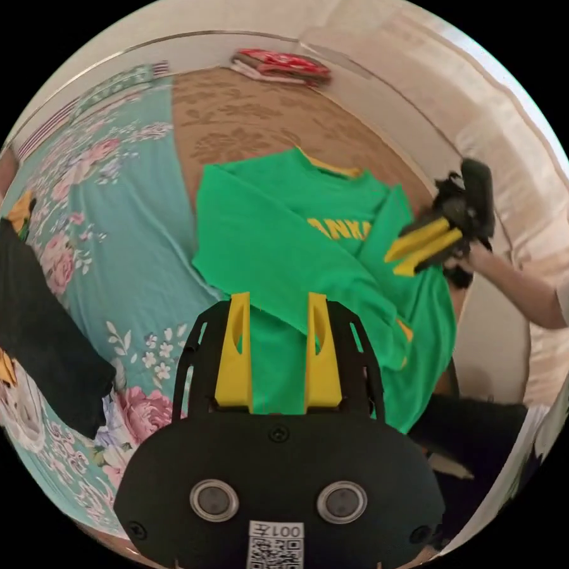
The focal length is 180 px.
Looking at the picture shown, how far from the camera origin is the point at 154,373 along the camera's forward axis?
186 millimetres

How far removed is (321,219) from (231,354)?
12.89 inches

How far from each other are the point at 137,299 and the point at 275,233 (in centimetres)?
24.4

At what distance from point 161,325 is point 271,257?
19.5cm

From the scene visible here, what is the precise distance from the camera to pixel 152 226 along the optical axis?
9.75 inches

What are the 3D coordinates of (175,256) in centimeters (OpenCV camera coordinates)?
(-17.0, -4.5, 24.5)

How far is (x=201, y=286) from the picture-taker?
0.24 m

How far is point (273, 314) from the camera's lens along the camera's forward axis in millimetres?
247

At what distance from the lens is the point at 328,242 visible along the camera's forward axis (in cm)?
31.6

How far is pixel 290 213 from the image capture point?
31.5 centimetres

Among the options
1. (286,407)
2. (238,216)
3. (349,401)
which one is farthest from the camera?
(238,216)

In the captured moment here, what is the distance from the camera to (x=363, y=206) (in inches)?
15.50

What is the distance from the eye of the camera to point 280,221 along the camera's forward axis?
1.006 feet

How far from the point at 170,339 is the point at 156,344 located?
24mm

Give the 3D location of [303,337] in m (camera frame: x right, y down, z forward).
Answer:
(0.028, 0.077, 0.249)

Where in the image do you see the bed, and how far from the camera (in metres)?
(135, 240), 0.233 metres

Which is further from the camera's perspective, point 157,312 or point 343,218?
point 343,218

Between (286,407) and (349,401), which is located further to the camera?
(286,407)
